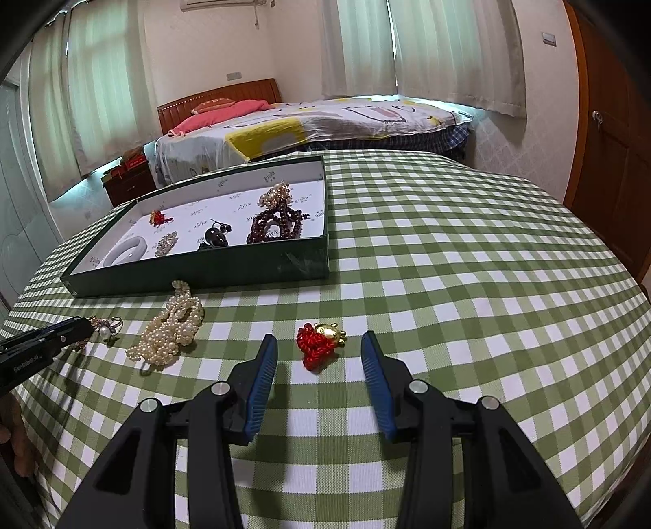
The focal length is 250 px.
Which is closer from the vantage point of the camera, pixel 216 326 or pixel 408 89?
pixel 216 326

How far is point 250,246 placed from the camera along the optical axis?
156 millimetres

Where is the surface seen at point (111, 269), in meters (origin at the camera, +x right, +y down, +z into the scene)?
(-0.186, -0.009, 0.168)

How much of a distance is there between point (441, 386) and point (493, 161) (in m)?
1.639

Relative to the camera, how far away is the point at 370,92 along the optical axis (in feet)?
4.702

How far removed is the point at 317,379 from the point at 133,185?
231.0 centimetres

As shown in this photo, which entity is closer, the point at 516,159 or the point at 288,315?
the point at 288,315

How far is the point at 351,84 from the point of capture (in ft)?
4.879

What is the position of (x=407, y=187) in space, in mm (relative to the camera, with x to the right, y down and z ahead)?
(115, -118, 289)

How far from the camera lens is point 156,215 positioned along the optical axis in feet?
0.991

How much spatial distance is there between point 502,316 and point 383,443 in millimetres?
110

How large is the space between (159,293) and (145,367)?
0.252 feet

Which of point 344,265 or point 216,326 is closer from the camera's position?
point 216,326

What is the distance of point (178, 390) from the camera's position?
120 millimetres

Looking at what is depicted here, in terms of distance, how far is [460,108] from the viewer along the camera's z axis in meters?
1.083

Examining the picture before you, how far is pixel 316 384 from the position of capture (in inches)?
4.69

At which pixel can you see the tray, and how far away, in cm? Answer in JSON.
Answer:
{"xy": [203, 270], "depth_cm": 17.0}

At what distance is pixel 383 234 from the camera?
21.3 cm
